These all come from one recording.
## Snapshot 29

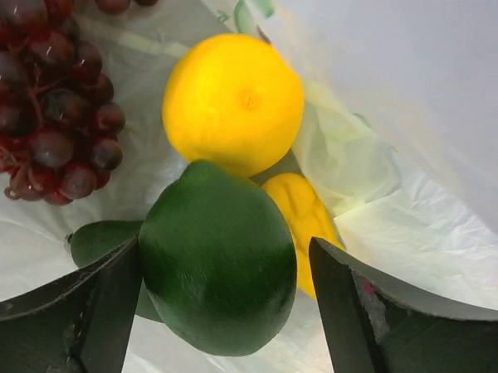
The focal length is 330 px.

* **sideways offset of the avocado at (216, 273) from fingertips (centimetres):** 0.3 to the left
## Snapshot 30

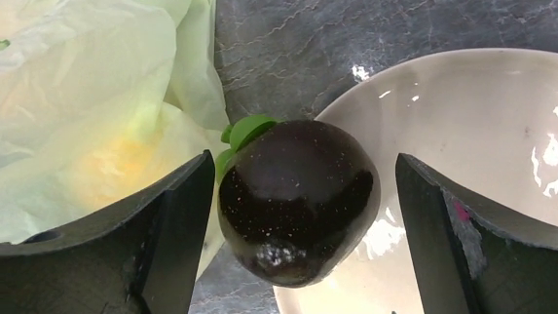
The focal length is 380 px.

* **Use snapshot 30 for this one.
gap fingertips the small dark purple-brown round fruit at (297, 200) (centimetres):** 2.2
